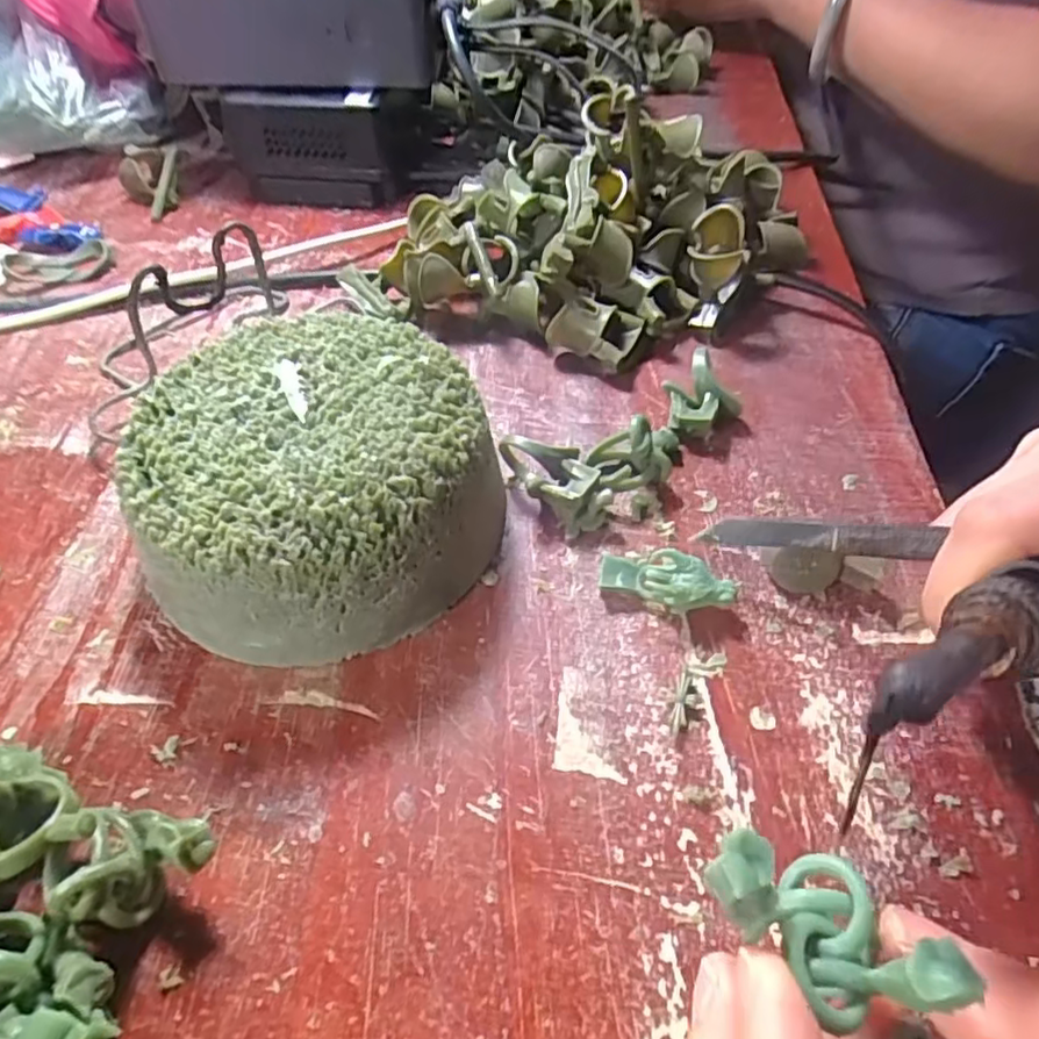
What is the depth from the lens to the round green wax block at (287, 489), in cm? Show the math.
Opposite edges: (118, 489), (505, 489)
Actual span across the view: about 11.6 cm
Span in pixels = 505 - 118 = 387 px
Focal length: about 710 px
Distance = focal length * actual span / span in pixels = 710 * 11.6 / 387 = 21.3 cm
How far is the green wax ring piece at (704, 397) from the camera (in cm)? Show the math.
Opposite edges: (695, 349), (738, 418)
Actual span across the view: about 2.9 cm
Span in pixels = sqrt((738 - 695)^2 + (418 - 349)^2) = 81 px
Distance = focal length * actual span / span in pixels = 710 * 2.9 / 81 = 25.4 cm
